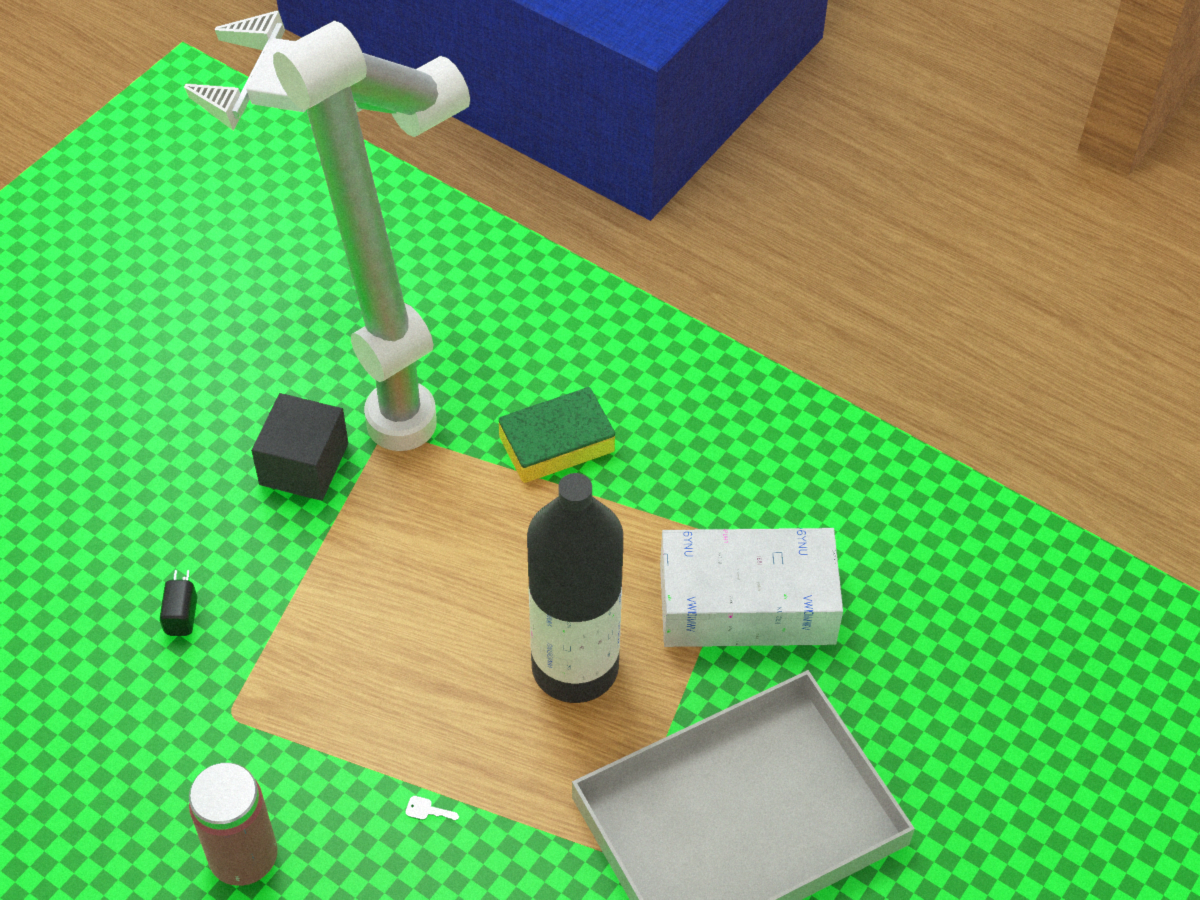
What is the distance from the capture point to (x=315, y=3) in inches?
145.66

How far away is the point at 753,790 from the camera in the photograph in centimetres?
188.2

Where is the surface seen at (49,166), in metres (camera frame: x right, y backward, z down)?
(-0.664, -2.361, -0.342)

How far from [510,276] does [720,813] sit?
0.712 meters

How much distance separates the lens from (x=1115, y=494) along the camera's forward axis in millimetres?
3197

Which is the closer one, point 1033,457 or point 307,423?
point 307,423

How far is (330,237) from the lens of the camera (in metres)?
2.299

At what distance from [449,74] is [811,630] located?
0.661 meters

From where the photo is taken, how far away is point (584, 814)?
6.090 ft

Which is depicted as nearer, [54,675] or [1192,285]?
[54,675]

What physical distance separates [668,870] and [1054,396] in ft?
5.611

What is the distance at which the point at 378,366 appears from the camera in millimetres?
1999

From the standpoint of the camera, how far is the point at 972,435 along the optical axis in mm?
3264

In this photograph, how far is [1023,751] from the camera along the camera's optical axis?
191.4 centimetres

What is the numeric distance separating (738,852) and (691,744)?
0.395 feet

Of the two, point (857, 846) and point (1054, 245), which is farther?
point (1054, 245)

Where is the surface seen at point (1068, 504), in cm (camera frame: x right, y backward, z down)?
(76.2, -318.4, 8.9)
